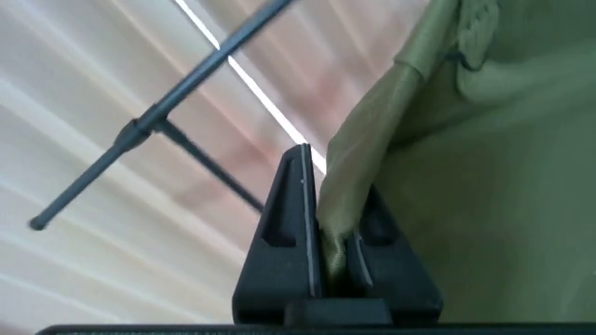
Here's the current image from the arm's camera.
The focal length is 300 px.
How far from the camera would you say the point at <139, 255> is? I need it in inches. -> Roughly 36.6 inches
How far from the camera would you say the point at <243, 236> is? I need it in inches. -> Roughly 38.3 inches
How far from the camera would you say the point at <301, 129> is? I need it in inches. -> Roughly 30.5 inches
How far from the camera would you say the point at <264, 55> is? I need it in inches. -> Roughly 26.4 inches
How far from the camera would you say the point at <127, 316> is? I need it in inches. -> Roughly 42.0 inches
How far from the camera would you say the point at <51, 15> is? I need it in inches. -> Roughly 22.3 inches
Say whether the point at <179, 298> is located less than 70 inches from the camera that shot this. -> Yep
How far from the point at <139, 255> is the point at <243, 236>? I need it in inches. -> Roughly 12.6 inches
